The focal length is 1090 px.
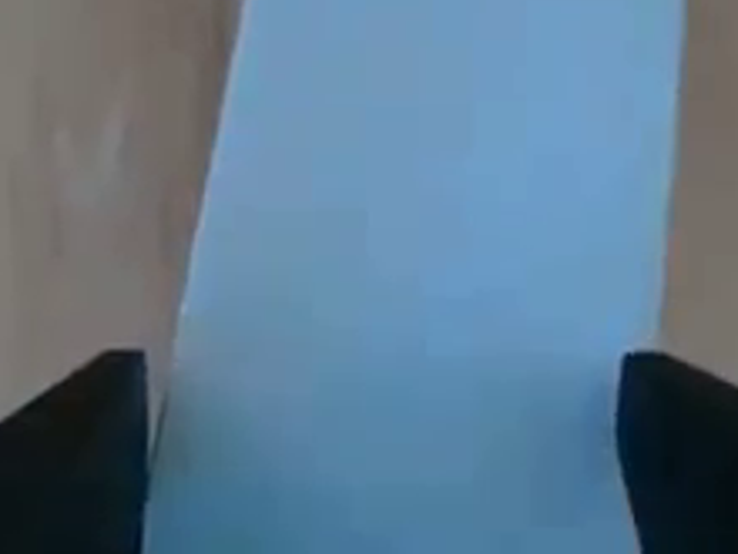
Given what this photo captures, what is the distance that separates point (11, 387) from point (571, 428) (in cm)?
8.5

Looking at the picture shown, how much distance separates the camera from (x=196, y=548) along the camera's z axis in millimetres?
95

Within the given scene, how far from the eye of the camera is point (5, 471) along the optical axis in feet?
0.24

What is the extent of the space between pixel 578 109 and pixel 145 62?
0.08 m

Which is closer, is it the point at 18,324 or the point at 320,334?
the point at 320,334

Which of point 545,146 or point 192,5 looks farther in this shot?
point 192,5

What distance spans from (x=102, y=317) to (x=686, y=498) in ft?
0.30

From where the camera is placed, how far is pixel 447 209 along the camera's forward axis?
0.11 meters

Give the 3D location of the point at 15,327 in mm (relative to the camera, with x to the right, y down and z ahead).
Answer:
(-51, 7, 154)

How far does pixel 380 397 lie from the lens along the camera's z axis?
10.1 cm

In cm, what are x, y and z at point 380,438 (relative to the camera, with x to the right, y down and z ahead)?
(0.1, 1.4, 10.0)

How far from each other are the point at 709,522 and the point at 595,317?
0.02m

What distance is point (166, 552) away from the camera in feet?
0.31

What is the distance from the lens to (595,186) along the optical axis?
0.11m

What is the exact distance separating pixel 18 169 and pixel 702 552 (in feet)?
0.36

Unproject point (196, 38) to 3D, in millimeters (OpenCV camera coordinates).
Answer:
(-27, -37, 167)

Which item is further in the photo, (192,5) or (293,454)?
(192,5)

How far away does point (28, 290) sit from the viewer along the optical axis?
0.15 m

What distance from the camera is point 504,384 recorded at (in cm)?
10.3

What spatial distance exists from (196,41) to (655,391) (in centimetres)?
9.7

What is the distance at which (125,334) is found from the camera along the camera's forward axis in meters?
0.16
